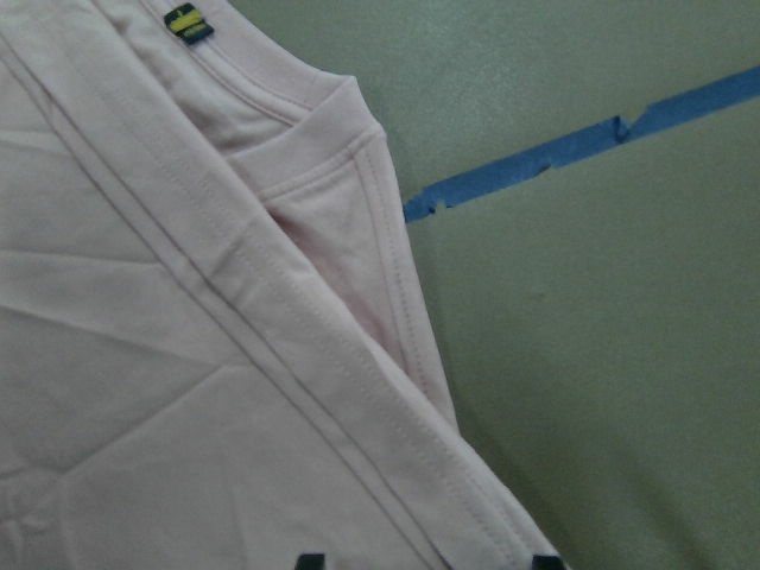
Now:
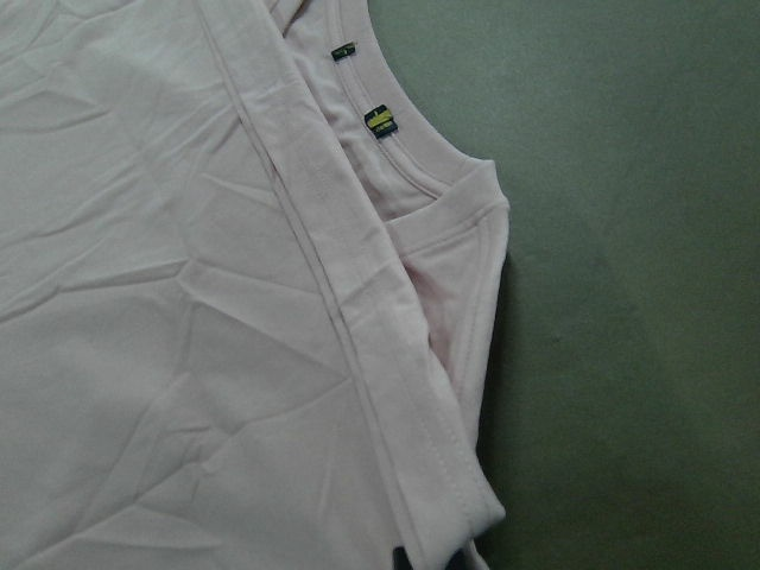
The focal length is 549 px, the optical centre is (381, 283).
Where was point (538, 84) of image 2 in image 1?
out of view
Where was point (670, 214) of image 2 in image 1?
out of view
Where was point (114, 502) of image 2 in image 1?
out of view
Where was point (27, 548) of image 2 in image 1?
out of view
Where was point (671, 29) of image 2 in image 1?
out of view
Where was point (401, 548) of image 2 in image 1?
out of view
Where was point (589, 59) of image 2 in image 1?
out of view
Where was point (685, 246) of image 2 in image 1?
out of view
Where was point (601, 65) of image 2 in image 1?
out of view
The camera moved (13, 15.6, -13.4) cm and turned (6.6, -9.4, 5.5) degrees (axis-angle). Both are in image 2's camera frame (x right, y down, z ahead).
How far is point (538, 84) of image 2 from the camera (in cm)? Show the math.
Match in image 1: out of view, so can't triangulate
Estimated depth ≈ 24.7 cm
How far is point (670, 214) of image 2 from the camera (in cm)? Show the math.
Match in image 1: out of view, so can't triangulate
Estimated depth ≈ 21.6 cm
